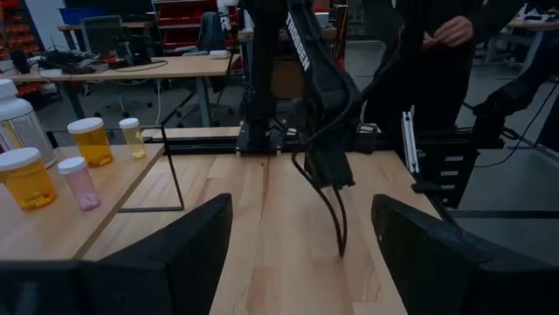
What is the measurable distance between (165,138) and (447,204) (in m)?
0.781

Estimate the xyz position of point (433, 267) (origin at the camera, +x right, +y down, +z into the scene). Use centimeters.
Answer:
(3.9, 2.7, 7.2)

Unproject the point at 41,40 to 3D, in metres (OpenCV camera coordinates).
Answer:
(-3.295, -1.641, 3.850)

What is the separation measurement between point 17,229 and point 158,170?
407 millimetres

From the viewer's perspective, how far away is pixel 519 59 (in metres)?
4.418

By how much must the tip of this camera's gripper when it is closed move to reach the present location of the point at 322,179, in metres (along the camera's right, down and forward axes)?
(0.053, 0.011, 0.322)

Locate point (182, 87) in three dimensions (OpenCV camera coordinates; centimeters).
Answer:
(-130.9, -97.4, 376.3)

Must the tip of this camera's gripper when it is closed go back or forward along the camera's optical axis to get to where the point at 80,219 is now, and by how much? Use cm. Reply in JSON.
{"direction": "forward", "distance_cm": 21.9}

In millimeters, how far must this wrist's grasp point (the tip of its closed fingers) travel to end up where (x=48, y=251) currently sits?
313

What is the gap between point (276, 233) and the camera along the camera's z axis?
1.672 ft

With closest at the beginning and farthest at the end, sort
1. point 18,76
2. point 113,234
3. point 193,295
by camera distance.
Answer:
1. point 193,295
2. point 113,234
3. point 18,76

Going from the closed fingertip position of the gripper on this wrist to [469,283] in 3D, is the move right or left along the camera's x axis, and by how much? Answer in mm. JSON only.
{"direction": "right", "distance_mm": 31}

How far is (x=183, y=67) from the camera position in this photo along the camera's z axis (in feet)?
7.625

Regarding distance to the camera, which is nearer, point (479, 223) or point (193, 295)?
point (193, 295)

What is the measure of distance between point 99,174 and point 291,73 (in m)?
2.132

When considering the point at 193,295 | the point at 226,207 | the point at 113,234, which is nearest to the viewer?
the point at 193,295

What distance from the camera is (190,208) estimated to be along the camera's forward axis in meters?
0.577

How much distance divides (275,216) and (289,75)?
6.594ft

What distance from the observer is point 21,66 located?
2.340 meters

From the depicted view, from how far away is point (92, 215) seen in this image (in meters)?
0.333

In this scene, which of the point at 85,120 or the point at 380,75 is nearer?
the point at 85,120

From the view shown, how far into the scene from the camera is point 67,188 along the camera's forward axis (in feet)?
1.261

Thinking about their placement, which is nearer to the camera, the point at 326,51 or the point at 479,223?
the point at 326,51

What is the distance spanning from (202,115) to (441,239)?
2821mm

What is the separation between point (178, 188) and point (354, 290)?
36.5cm

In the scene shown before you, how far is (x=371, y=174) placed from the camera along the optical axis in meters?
0.670

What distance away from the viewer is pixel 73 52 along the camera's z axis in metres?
2.411
